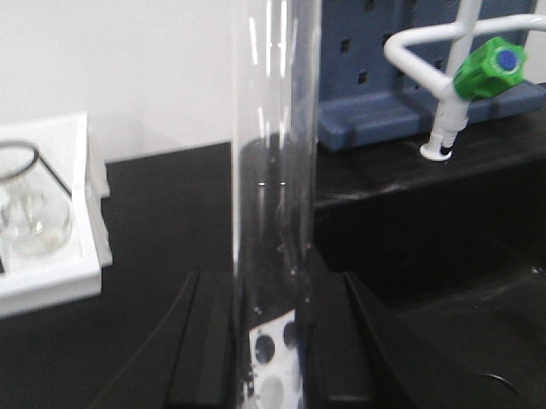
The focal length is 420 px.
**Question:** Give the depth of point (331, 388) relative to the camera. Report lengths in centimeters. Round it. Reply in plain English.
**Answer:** The range from the camera to point (331, 388) is 8 centimeters.

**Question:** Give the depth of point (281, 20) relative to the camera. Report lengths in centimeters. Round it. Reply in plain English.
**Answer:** The range from the camera to point (281, 20) is 8 centimeters.

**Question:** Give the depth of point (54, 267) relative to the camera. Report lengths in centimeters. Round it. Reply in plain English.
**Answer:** The range from the camera to point (54, 267) is 39 centimeters.

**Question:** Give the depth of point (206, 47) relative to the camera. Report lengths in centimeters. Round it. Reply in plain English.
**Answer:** The range from the camera to point (206, 47) is 60 centimeters.

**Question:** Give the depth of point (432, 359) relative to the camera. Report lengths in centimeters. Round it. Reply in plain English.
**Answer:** The range from the camera to point (432, 359) is 8 centimeters.

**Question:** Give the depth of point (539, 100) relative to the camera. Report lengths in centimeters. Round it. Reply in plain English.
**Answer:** The range from the camera to point (539, 100) is 69 centimeters.

